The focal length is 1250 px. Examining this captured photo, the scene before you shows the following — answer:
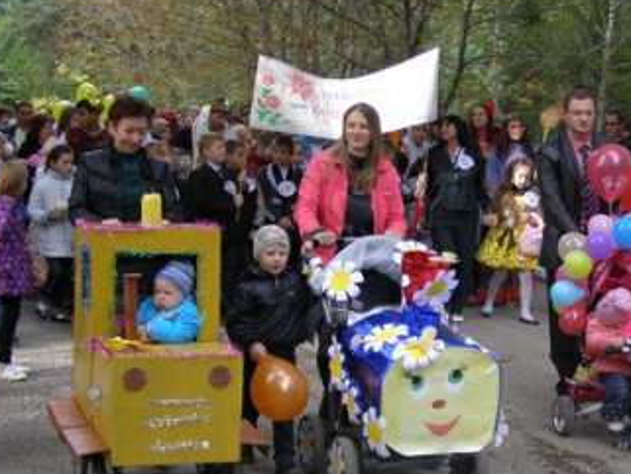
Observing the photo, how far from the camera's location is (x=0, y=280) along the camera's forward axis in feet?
32.9

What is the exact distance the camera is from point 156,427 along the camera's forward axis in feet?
20.1

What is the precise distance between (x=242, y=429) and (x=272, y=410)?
0.63ft

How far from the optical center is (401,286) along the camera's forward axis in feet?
22.7

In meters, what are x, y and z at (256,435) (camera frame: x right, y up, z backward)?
(-0.32, -1.06, -6.70)

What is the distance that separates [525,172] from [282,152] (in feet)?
8.53

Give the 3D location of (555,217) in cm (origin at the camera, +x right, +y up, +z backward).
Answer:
(166, 14, -858)

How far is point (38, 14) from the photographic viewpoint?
52.3 meters

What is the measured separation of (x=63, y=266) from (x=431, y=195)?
3.86 m

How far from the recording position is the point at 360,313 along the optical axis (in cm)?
699

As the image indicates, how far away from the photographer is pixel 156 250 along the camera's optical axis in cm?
667

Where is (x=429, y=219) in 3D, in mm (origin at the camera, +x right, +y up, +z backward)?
(1210, 189, -13275)

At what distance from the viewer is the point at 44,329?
41.5ft

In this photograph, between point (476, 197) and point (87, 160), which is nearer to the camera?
point (87, 160)

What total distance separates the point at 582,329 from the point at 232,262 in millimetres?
4924

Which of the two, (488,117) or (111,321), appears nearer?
(111,321)

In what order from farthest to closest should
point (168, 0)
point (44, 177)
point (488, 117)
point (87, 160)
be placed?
point (168, 0) → point (488, 117) → point (44, 177) → point (87, 160)

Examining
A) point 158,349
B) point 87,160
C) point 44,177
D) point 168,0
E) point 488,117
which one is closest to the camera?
point 158,349

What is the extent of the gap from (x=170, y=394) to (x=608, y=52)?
84.6 ft

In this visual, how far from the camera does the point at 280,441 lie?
23.6ft

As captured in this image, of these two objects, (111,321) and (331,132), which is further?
(331,132)

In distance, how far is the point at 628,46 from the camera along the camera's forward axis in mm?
32448

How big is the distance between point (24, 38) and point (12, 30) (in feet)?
6.83
